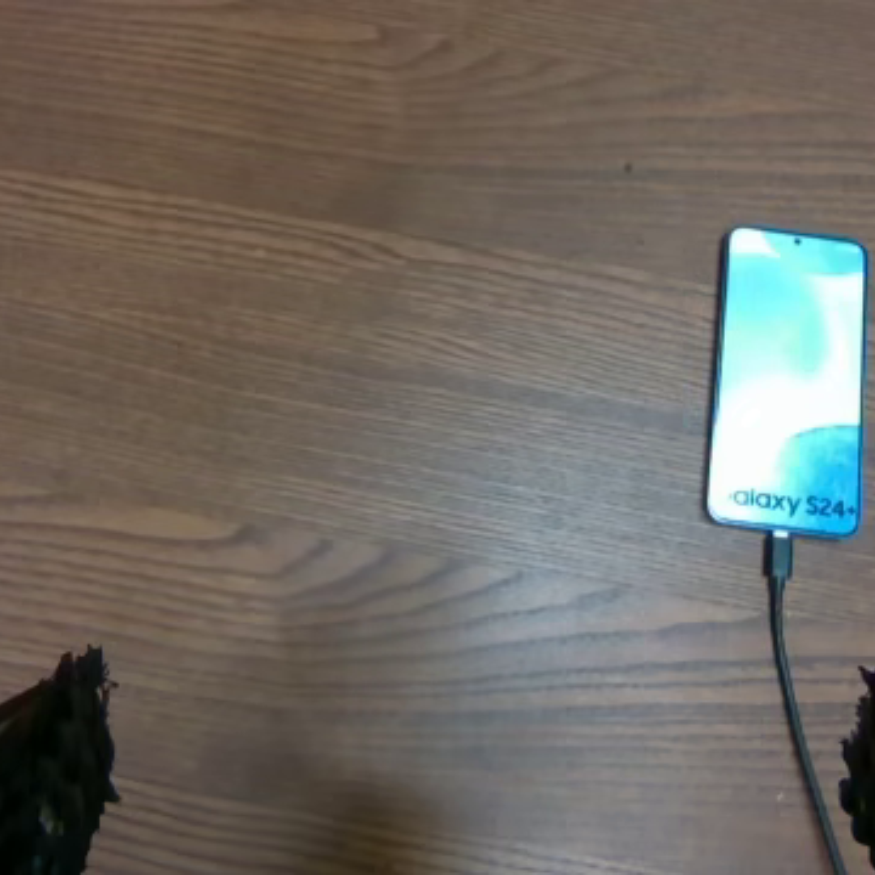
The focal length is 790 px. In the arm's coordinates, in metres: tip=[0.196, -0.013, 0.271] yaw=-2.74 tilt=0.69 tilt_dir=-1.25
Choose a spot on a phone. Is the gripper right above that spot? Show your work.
Phone: pixel (783, 487)
Spot straight below the gripper: (446, 646)
Offset right in the picture ≈ 0.163 m
Offset up in the picture ≈ 0.076 m
Picture right, in the arm's axes = (cos(yaw), sin(yaw)) = (cos(-2.74), sin(-2.74)) = (-0.920, -0.391)
Picture up, in the arm's axes = (-sin(yaw), cos(yaw)) = (0.391, -0.920)
Move = offset right × picture right + offset up × picture up = 0.163 × (-0.920, -0.391) + 0.076 × (0.391, -0.920) = (-0.120, -0.134) m
Goal = tip + move = (0.196, -0.013) + (-0.120, -0.134) = (0.076, -0.147) m
Distance to move = √((-0.120)² + (-0.134)²) = 0.180 m
Lined up (within 0.02 m)? 0.180 ≥ 0.02, so no
